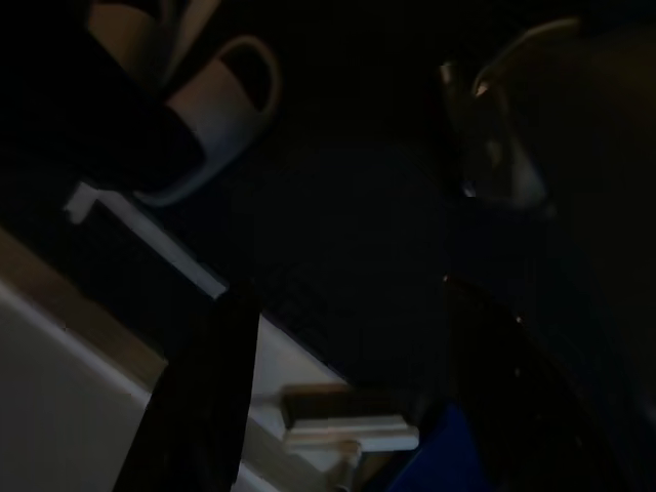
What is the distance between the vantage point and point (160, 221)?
1.809ft

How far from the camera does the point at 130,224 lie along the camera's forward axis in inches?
21.71

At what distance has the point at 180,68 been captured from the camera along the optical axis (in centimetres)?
49.2

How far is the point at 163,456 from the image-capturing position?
6.1 centimetres

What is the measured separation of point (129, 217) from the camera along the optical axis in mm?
543

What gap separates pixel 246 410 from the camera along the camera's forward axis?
0.092 meters

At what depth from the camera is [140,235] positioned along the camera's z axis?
56.4 cm

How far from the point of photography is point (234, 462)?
8.0cm
